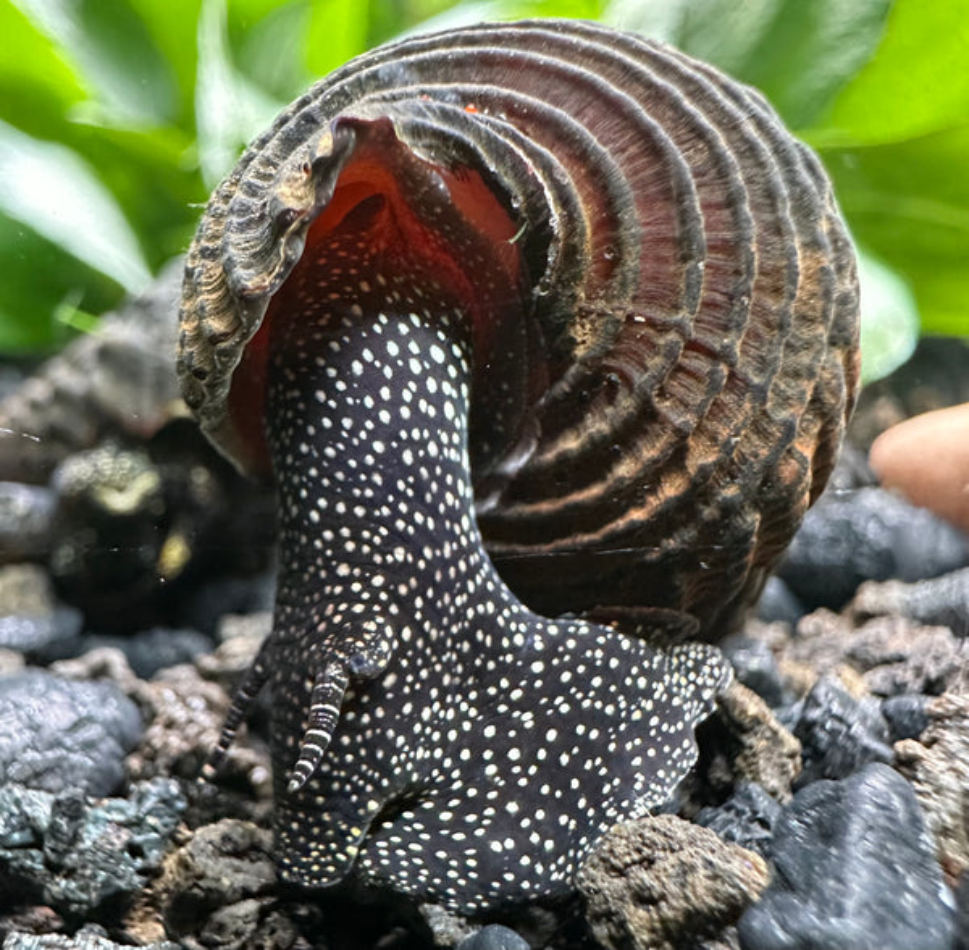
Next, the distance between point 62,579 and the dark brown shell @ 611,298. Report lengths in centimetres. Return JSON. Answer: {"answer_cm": 4}
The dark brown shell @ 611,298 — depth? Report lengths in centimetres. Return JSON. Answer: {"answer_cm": 6}
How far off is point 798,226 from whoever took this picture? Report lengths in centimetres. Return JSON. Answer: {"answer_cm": 6}
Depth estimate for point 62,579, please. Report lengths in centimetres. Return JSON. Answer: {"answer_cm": 8}
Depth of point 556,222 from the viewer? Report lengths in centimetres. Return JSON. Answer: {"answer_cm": 6}
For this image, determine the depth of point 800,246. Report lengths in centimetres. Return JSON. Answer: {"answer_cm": 6}
